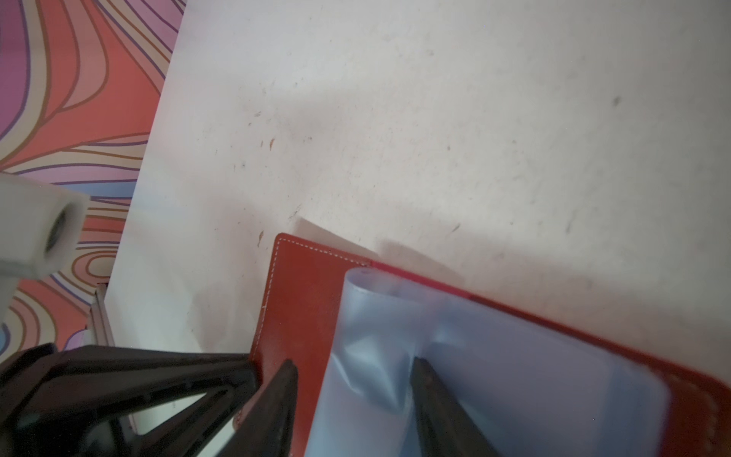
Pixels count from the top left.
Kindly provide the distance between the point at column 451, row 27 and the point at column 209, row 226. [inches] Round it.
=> 8 inches
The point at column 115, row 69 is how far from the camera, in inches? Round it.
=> 14 inches
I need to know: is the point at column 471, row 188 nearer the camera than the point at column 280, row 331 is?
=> yes
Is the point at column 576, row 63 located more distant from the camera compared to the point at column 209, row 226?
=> no
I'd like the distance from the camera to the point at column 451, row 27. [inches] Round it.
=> 4 inches
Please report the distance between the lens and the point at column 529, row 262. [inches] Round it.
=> 3 inches
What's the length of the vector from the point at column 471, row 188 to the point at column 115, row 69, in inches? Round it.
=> 20 inches
